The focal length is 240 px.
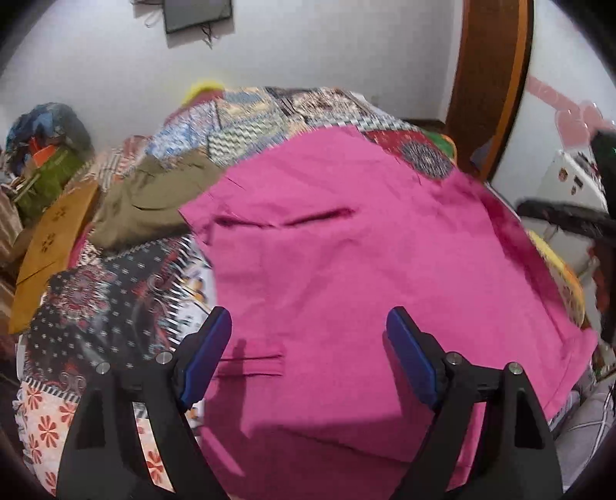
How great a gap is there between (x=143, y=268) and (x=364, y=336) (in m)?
0.241

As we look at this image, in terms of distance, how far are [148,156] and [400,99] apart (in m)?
2.036

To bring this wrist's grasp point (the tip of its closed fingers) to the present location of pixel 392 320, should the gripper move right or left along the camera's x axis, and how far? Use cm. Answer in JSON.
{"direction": "right", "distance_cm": 4.1}

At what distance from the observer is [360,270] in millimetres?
157

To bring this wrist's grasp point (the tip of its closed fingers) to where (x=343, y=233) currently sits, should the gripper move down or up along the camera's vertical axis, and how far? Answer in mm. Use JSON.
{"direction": "up", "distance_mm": 46}

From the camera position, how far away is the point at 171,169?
14.96 inches

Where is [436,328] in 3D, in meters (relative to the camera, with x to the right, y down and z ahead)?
(0.078, 0.049, 0.124)

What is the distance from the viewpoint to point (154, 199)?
310mm

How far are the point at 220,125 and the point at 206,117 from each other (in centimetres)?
6.7

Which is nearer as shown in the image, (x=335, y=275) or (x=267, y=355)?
(x=267, y=355)

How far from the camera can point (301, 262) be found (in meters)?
0.162

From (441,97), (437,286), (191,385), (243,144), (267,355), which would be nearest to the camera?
(191,385)

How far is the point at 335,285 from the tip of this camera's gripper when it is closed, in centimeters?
2.8

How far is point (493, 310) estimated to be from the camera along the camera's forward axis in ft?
0.425

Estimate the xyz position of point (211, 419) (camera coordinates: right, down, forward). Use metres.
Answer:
(-0.056, 0.097, 0.100)

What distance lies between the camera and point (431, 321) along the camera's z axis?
128 mm

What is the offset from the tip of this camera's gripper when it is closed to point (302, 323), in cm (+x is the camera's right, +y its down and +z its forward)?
(-0.4, 1.1, 0.8)

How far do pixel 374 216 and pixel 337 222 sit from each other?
0.125ft

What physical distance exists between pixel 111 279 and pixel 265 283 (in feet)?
0.662

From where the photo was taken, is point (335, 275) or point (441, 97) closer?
point (335, 275)

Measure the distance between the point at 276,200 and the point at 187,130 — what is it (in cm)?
47.4

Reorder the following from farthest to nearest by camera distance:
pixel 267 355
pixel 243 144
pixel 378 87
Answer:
pixel 378 87 → pixel 243 144 → pixel 267 355

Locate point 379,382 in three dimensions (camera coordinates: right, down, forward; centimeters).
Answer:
(3.7, 7.1, 10.6)

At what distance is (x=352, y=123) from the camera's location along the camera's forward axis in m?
0.438

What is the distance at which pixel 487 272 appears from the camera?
0.154 metres

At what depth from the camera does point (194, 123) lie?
1.751 feet

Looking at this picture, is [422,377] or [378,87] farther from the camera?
[378,87]
